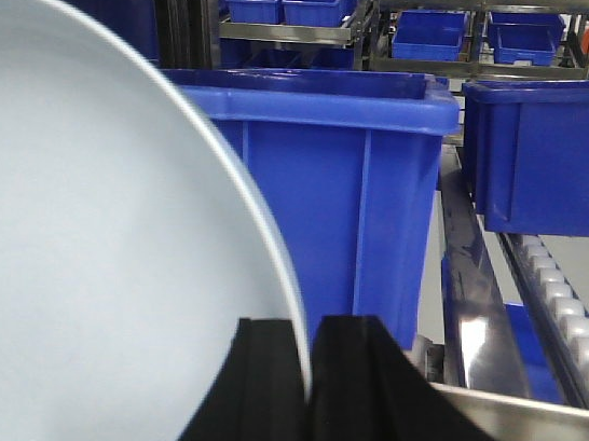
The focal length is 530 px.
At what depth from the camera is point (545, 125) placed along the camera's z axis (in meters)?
0.60

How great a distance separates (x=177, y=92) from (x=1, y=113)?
0.06m

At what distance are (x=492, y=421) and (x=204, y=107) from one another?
25.4 cm

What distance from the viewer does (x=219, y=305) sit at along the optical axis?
137 millimetres

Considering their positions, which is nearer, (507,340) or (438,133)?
(438,133)

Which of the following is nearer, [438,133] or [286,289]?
[286,289]

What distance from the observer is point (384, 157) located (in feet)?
0.91

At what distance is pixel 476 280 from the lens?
457 mm

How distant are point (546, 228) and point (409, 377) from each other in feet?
2.04

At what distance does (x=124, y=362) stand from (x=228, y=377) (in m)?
0.07

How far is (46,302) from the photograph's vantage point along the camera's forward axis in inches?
6.10

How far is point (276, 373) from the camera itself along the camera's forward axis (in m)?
0.10

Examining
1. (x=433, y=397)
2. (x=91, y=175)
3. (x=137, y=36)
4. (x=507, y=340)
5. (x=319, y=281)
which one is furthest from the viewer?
(x=137, y=36)

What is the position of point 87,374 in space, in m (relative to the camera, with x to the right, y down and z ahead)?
(-0.059, 0.044, 0.156)

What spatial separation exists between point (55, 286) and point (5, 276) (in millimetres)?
15

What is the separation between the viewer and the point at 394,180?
0.922 feet

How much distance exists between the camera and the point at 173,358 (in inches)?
5.77

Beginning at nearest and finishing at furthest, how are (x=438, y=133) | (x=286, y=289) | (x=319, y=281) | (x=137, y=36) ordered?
(x=286, y=289), (x=438, y=133), (x=319, y=281), (x=137, y=36)

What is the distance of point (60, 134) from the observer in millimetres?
137

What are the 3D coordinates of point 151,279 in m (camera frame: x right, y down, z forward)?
(-0.038, 0.016, 0.144)

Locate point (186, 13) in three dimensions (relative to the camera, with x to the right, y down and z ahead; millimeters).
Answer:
(-209, -402, 1031)

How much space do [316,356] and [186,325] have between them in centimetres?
5.2

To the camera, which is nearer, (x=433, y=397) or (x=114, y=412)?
(x=433, y=397)
